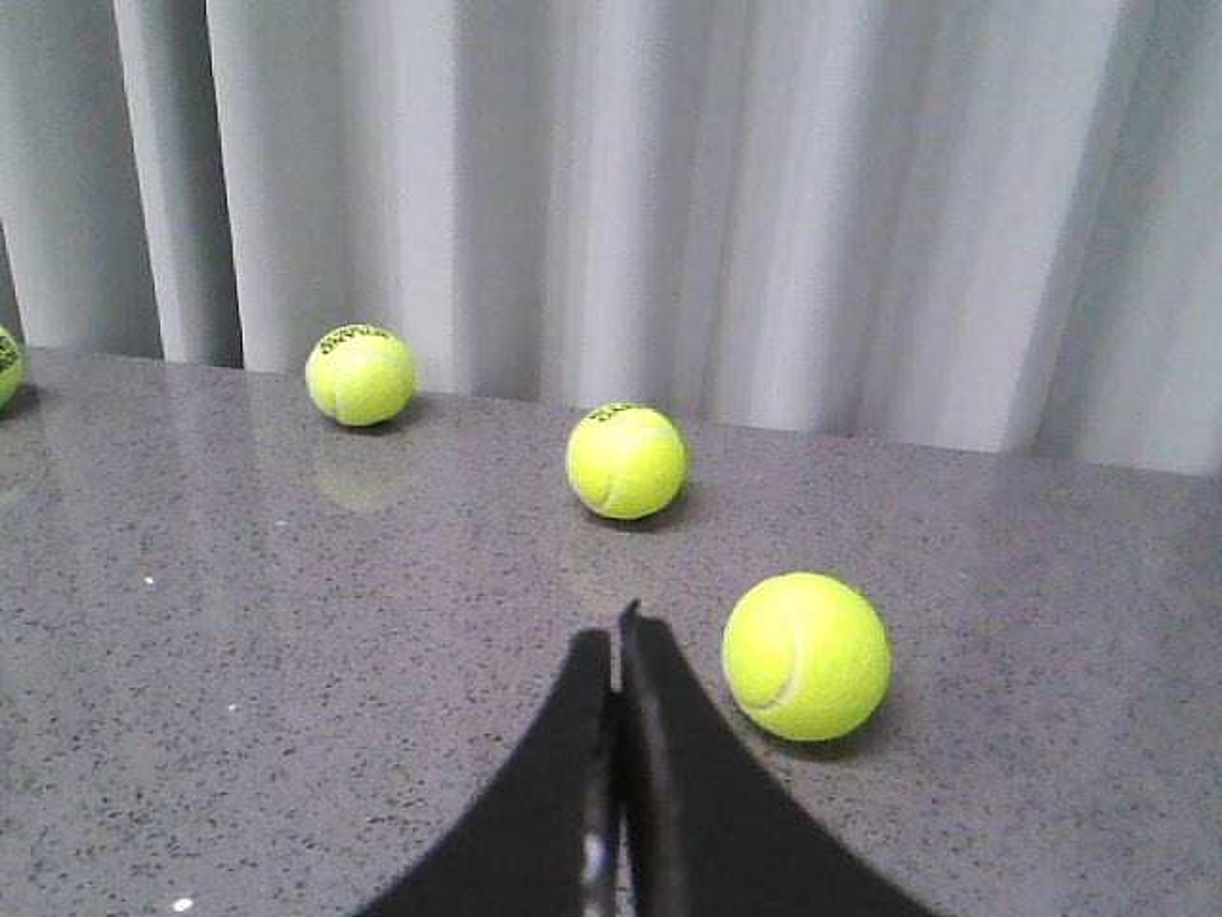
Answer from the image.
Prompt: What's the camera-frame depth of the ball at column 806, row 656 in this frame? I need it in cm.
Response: 35.6 centimeters.

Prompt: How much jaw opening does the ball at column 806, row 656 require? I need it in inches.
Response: 2.6 inches.

